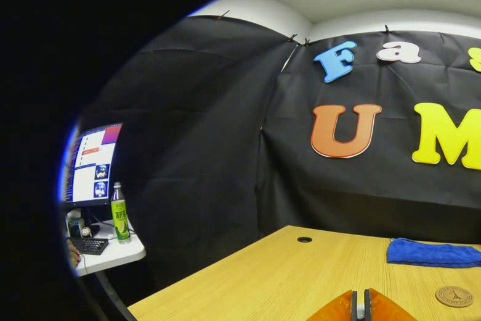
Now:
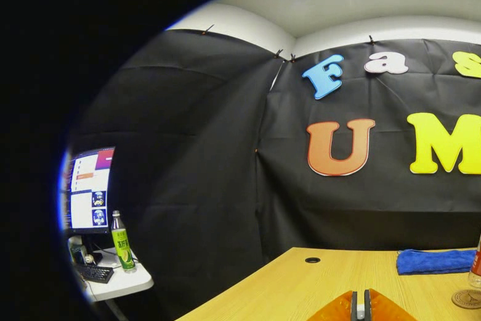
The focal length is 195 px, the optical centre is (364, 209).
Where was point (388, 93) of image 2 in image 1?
[398, 81]
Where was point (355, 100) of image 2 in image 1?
[364, 85]
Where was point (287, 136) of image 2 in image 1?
[293, 117]
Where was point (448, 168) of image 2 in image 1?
[451, 160]
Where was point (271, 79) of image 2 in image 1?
[283, 61]
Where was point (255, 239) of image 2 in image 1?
[252, 215]
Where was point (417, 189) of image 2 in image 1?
[417, 178]
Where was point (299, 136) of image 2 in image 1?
[305, 117]
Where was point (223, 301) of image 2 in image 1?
[210, 273]
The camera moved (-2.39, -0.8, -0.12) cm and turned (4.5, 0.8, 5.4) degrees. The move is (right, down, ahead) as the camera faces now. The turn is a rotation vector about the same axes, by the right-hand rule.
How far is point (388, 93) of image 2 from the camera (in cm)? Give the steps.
Same point in image 1: (398, 81)
Lens distortion: too large to triangulate
Depth ≈ 71.9 cm
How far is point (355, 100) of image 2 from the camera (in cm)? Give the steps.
Same point in image 1: (364, 85)
Lens distortion: too large to triangulate
Depth ≈ 75.8 cm
